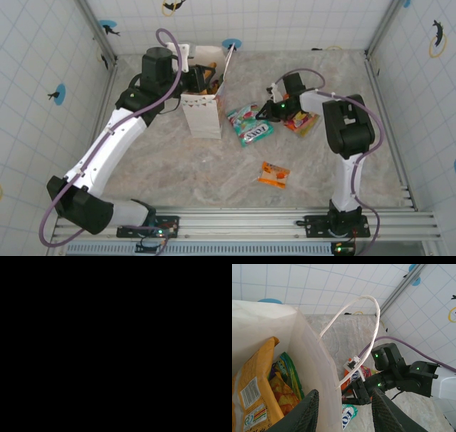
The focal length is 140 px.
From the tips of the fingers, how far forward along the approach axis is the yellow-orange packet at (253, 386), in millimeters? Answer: 84mm
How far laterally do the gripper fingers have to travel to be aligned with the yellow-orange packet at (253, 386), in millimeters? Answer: left 138mm
